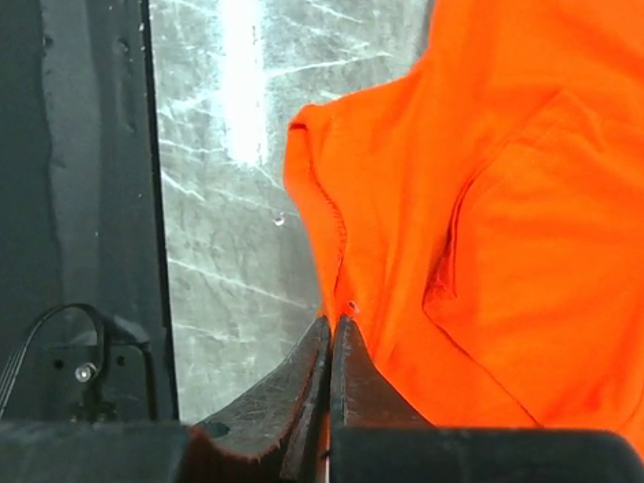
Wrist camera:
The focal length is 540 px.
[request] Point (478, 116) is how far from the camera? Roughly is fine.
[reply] 0.32m
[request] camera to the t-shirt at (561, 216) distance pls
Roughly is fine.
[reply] 0.32m
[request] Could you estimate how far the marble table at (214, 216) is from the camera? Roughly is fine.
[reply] 0.34m
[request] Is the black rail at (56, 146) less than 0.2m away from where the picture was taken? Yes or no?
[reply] No
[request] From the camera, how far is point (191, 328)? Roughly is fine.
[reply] 0.34m
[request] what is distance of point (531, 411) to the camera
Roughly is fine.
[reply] 0.31m
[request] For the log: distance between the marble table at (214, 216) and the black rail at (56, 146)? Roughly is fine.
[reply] 0.11m
